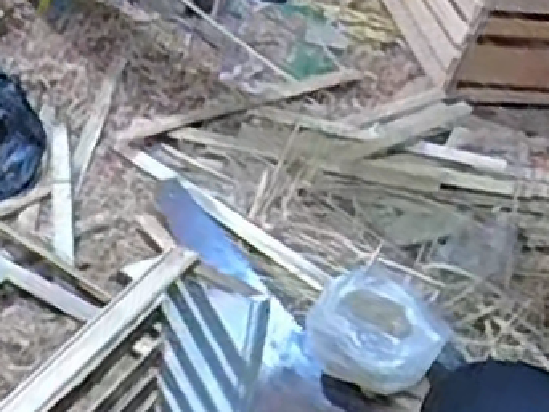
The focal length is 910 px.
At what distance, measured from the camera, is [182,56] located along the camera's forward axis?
4.526ft

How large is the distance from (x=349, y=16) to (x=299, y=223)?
563mm

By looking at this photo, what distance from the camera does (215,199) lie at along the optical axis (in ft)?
3.663

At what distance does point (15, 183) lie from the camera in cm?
110.4

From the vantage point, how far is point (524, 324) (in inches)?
38.96

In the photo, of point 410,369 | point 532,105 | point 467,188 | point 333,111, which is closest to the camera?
point 410,369

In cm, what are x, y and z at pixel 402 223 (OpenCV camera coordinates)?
(15.2, 2.2, 111.1)

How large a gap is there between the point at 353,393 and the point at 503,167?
1.607ft

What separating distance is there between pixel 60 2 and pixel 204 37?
0.735 ft

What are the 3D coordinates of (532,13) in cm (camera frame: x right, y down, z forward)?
(36.4, -27.2, 135.9)

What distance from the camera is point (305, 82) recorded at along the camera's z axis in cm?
136.7

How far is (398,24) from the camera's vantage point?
154.1cm

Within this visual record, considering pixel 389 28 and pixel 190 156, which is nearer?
pixel 190 156

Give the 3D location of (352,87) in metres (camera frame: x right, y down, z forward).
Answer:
(0.114, -0.176, 1.385)

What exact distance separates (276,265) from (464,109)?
448 mm

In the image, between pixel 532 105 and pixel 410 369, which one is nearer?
pixel 410 369

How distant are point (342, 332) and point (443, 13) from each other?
0.724 meters

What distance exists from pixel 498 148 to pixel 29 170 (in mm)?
644

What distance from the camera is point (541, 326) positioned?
101.5 centimetres

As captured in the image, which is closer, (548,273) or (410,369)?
(410,369)

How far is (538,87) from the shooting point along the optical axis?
144.8cm

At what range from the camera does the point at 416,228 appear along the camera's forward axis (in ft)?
3.603

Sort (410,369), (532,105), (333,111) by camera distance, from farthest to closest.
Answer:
(532,105) → (333,111) → (410,369)
